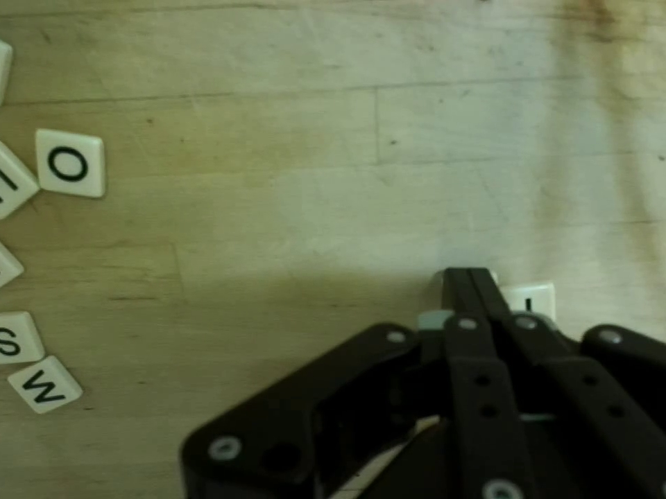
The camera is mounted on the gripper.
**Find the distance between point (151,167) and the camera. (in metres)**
0.164 m, roughly.

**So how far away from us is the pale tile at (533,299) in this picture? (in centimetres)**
The depth is 17.2 cm.

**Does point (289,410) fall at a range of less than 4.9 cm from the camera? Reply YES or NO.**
NO

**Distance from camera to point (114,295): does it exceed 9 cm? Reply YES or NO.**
YES

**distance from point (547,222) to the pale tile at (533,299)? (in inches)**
roughly 1.1 in

